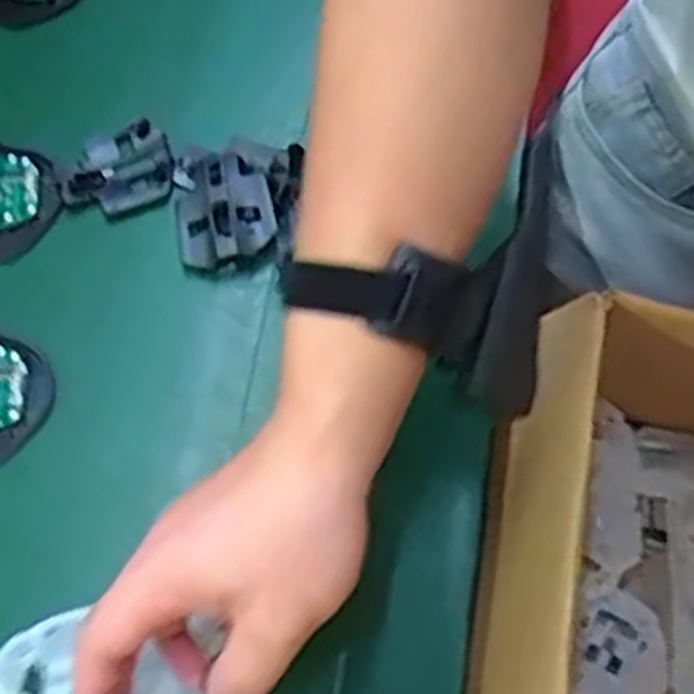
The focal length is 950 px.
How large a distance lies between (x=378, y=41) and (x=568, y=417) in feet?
0.638

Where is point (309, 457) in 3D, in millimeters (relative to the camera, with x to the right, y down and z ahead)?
(-14, 40, 357)

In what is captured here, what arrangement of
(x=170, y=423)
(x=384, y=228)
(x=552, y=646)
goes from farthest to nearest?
(x=170, y=423) → (x=552, y=646) → (x=384, y=228)

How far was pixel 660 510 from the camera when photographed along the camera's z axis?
0.628m

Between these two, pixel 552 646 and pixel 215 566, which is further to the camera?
pixel 552 646

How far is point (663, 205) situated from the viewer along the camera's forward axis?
1.723 ft

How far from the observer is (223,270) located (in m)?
0.513

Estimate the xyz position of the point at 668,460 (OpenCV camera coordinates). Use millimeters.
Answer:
(203, 70, 638)

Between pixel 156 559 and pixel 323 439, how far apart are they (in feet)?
0.263

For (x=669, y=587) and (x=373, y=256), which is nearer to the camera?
(x=373, y=256)

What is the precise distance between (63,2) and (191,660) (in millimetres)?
393

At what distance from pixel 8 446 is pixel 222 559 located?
0.180 metres

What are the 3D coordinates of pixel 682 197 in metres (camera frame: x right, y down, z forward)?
(0.177, -0.081, 0.517)

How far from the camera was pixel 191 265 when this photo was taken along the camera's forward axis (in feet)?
1.674

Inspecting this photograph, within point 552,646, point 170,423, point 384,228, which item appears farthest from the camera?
point 170,423

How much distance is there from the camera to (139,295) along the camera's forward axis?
51.3 cm

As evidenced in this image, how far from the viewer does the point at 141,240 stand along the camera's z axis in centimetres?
52.1

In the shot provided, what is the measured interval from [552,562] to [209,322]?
0.208 meters

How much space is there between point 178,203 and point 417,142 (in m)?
0.204

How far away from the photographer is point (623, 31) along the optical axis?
0.517 meters

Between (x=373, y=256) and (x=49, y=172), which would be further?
(x=49, y=172)

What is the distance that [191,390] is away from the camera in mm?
504

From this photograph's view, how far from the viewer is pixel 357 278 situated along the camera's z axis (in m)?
0.357
